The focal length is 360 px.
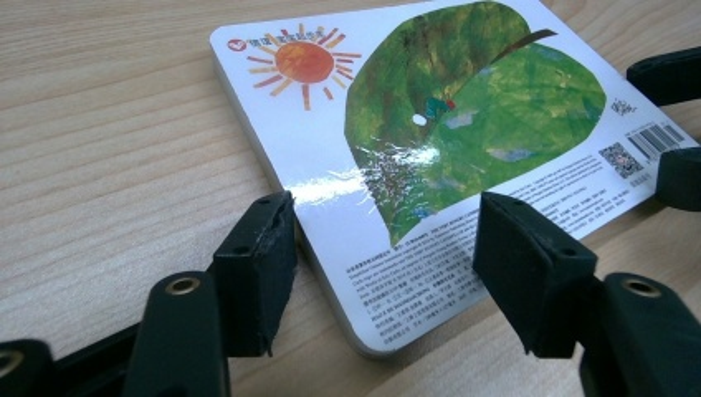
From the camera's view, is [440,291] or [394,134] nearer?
[440,291]

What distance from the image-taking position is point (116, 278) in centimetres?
9.5

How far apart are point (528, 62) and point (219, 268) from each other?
0.164 meters

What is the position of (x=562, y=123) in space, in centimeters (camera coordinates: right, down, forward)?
(8.9, -3.2, 14.9)

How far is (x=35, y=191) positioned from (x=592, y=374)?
0.142 m

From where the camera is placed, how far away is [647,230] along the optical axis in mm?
149

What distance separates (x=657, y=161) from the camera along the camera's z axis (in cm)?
14.8

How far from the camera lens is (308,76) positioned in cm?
12.7

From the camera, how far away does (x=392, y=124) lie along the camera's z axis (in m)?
0.121

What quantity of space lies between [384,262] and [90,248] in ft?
0.263

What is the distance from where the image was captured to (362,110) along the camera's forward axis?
0.402 feet

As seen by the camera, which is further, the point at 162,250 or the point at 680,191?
the point at 680,191

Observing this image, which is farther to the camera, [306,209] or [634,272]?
[634,272]

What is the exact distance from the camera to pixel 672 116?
0.647ft

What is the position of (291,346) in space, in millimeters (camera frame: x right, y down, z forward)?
(-16, 40, 96)

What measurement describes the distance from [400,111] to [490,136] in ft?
0.110

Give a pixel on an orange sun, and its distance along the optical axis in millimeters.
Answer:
(303, 60), 132 millimeters

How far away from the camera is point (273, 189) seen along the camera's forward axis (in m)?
0.106
